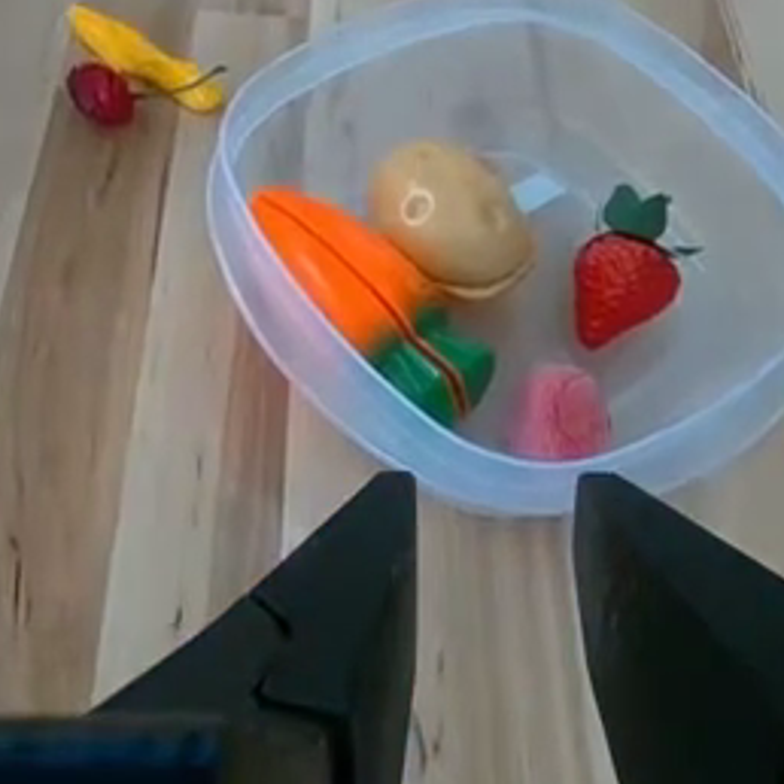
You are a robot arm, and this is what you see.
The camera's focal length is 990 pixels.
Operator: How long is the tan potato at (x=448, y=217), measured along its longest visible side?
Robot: 56 mm
